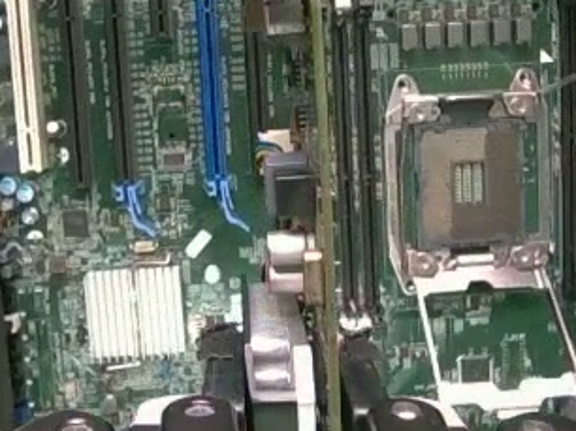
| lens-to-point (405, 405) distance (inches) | 4.6 |
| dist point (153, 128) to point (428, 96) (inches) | 4.9 |
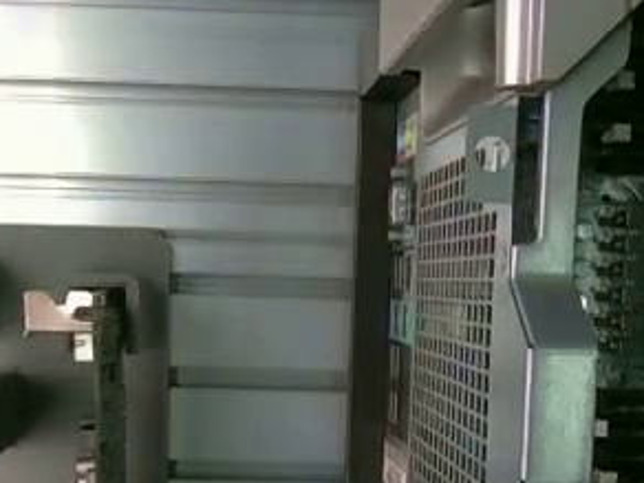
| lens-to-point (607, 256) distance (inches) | 14.5 |
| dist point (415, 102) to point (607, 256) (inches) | 4.1 |
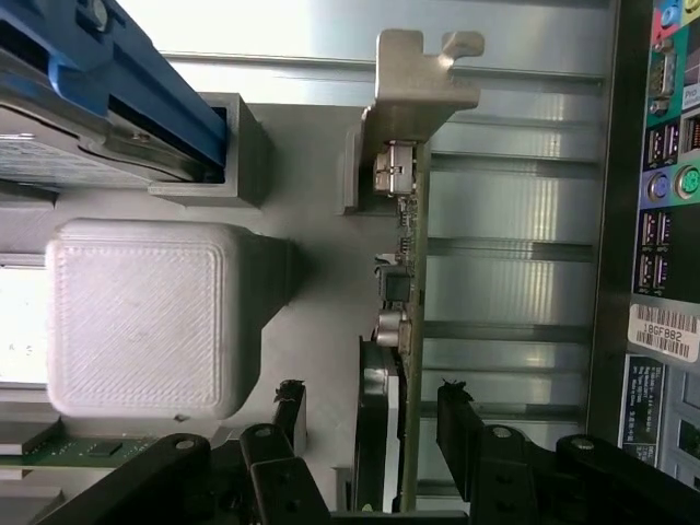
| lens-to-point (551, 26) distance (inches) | 7.8 |
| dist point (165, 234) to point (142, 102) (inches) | 2.0 |
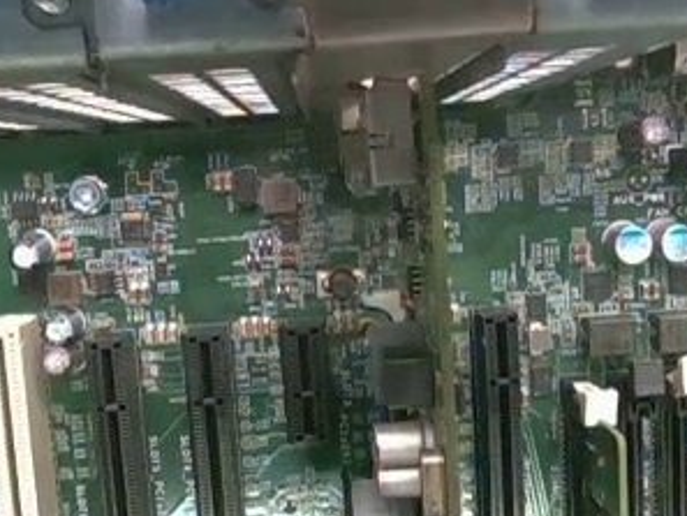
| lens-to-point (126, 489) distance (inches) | 7.7 |
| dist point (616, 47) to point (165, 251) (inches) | 4.6 |
